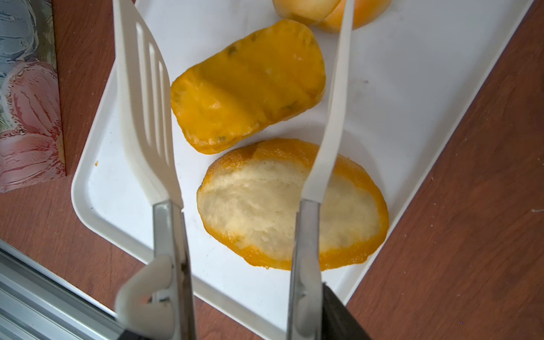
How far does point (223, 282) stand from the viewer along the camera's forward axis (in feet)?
0.773

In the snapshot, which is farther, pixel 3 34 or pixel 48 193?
pixel 48 193

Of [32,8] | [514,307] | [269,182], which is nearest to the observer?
[269,182]

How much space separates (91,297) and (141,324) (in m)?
0.285

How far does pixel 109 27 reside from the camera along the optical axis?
205mm

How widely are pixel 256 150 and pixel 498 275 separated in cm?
21.8

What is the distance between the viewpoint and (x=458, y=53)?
19.8 cm

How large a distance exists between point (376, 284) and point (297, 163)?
0.455ft

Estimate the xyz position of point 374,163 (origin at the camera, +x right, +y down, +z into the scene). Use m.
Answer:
(0.082, -0.006, 0.213)

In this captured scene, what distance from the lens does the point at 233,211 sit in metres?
0.169

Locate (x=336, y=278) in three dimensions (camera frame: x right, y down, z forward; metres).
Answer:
(0.055, 0.089, 0.230)

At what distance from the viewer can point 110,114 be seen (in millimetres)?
214

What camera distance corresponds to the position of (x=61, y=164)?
22.2 centimetres

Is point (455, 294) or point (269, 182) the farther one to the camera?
point (455, 294)

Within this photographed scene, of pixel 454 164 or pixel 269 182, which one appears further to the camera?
pixel 454 164

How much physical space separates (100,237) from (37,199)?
7.9 cm

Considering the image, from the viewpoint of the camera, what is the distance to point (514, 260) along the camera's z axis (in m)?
0.223

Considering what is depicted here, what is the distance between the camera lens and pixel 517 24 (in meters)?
0.191

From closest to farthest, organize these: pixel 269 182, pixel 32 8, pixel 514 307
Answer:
pixel 269 182, pixel 32 8, pixel 514 307

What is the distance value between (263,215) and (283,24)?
0.115 meters

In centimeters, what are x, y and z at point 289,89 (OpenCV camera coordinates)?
(1.0, -4.9, 16.2)

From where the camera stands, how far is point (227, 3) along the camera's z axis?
0.195 meters

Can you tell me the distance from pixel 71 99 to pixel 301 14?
222 millimetres
